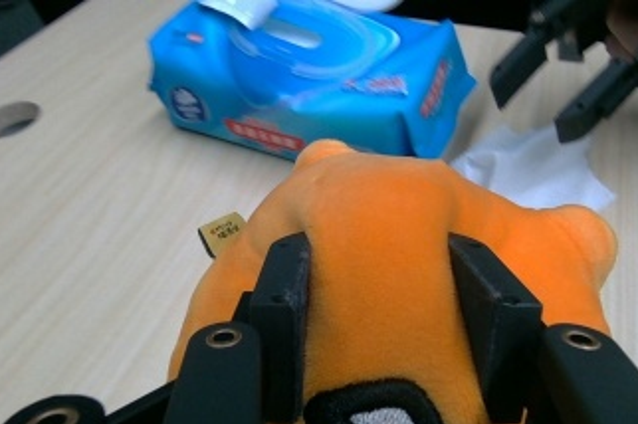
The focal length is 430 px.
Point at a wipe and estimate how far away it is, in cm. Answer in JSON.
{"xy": [533, 169], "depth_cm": 26.4}
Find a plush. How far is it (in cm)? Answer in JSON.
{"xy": [375, 207], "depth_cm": 9.5}
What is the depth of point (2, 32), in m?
1.853
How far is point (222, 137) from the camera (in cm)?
31.2
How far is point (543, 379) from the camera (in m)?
0.067
